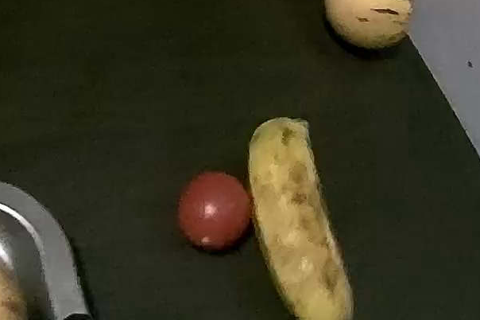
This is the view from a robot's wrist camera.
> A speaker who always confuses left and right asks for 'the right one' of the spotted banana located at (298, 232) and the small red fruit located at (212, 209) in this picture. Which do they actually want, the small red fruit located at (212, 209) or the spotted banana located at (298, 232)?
the small red fruit
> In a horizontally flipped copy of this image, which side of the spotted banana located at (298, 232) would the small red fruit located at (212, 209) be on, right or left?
right
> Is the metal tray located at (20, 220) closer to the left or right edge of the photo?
left
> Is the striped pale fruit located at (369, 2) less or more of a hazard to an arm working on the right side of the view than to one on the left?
more
